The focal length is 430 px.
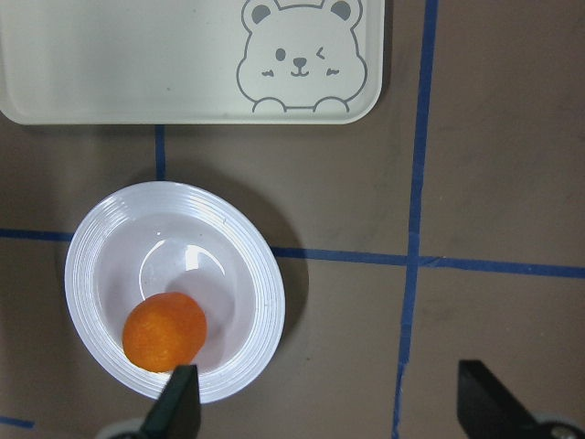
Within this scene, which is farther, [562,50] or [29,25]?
[29,25]

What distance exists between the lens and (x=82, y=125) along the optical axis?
0.42m

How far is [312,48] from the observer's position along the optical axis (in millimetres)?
369

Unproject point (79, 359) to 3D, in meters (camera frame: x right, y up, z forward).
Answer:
(-0.243, -0.158, 0.479)

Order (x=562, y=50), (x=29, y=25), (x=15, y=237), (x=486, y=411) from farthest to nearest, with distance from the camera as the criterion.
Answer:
(x=15, y=237) → (x=29, y=25) → (x=562, y=50) → (x=486, y=411)

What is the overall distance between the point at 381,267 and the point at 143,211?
22.8 centimetres

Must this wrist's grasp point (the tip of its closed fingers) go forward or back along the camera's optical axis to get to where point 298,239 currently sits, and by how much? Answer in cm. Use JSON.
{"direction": "forward", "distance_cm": 24.6}

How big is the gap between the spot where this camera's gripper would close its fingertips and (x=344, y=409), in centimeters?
30.6

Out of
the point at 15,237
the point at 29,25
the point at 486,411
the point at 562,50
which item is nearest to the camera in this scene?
the point at 486,411

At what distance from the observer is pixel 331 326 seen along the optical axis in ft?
1.37

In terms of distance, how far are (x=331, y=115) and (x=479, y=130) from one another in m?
0.13

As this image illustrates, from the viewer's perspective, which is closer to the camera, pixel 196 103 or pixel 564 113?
pixel 564 113

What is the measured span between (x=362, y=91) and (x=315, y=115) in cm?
4.5

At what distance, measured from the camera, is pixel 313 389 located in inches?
17.07

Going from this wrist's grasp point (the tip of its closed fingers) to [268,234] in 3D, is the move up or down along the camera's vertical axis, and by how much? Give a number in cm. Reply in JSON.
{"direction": "up", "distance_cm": 4.3}

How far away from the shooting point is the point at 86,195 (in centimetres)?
43.7

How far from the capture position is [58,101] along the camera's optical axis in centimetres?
41.8

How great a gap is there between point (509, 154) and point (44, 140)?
1.456 feet

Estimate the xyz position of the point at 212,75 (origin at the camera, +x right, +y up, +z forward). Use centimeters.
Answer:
(-7.5, 13.1, 38.8)

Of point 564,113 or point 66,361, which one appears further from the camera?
point 66,361

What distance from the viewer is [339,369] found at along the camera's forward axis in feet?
1.39

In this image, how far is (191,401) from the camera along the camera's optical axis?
13.6 centimetres

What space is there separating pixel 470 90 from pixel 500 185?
8.5cm

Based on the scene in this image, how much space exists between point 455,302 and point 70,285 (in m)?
0.37

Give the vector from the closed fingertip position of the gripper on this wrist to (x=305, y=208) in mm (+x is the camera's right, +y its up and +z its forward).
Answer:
(-1, 68, 239)

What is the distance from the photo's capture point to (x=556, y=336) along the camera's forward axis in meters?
0.38

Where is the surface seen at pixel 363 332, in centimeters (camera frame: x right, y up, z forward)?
(6.7, -10.9, 41.2)
